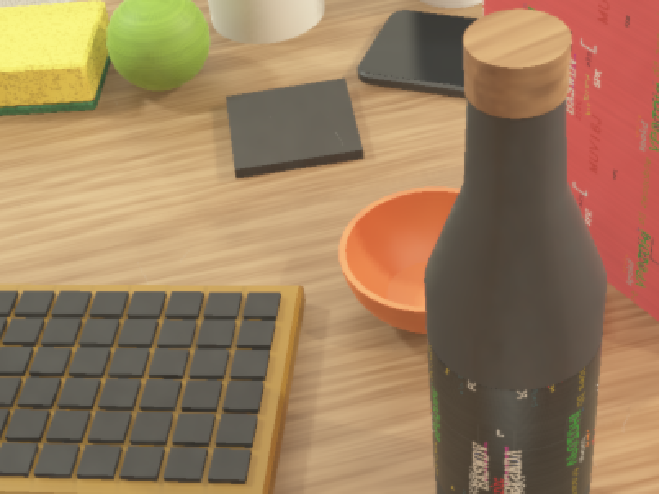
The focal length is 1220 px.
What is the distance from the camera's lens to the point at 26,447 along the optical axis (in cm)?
52.9

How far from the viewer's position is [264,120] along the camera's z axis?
709 mm

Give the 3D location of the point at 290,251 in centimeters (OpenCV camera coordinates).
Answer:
(-2.0, 0.2, 63.3)

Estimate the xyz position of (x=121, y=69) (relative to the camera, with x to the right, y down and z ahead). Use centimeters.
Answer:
(-12.5, -10.6, 73.0)

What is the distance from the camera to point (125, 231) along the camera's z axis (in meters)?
0.657

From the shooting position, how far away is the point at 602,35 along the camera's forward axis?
514 millimetres

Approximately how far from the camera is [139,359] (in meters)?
0.562

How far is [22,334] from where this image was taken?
58.1 centimetres

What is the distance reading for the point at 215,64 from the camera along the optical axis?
0.770 metres

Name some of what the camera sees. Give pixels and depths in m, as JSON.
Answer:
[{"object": "sponge", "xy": [10, 61], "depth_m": 0.731}, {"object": "bottle", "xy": [514, 316], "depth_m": 0.381}, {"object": "tile", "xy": [293, 128], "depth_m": 0.701}]

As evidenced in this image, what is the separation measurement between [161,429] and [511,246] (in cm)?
21.8

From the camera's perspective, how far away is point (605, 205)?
0.566 m

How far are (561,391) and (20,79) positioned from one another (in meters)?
0.444

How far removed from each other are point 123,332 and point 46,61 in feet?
0.743
